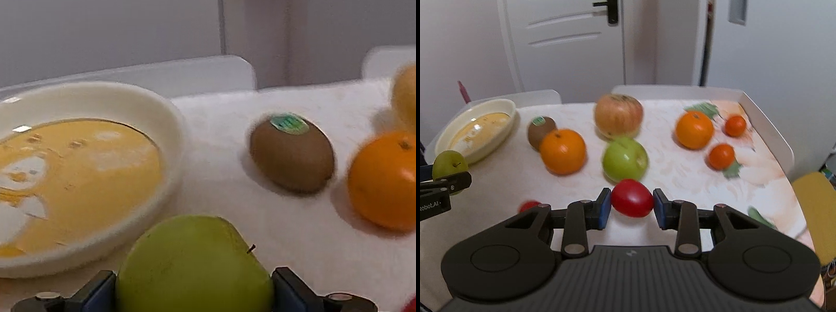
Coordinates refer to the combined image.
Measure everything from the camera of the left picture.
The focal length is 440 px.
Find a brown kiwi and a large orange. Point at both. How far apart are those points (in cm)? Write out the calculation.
Brown kiwi: at (291, 154), depth ≈ 26.4 cm
Large orange: at (396, 180), depth ≈ 22.1 cm
Difference in the image plane ≈ 5.3 cm
Depth difference = 26.4 - 22.1 = 4.3 cm
Straight-line distance = sqrt(difference in the image plane^2 + depth difference^2) = sqrt(5.3^2 + 4.3^2) = 6.8 cm
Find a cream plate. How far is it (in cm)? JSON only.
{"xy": [43, 183], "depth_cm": 29.6}
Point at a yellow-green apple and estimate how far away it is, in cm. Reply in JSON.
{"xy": [194, 292], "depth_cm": 12.3}
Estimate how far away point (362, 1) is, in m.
0.71
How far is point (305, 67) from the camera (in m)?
1.14
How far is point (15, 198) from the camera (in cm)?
28.3
